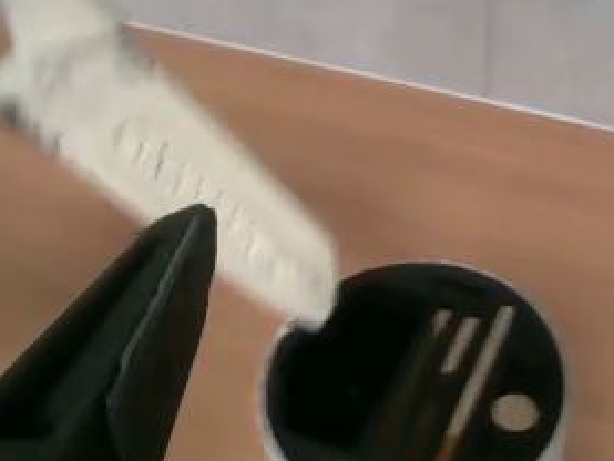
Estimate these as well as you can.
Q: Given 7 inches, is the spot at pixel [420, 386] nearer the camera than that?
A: No
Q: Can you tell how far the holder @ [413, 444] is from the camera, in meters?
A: 0.316
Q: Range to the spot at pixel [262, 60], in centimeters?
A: 94.1
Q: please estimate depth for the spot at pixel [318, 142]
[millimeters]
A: 817
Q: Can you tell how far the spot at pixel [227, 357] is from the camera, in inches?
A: 24.4
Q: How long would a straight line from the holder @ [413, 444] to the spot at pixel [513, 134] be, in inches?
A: 20.3
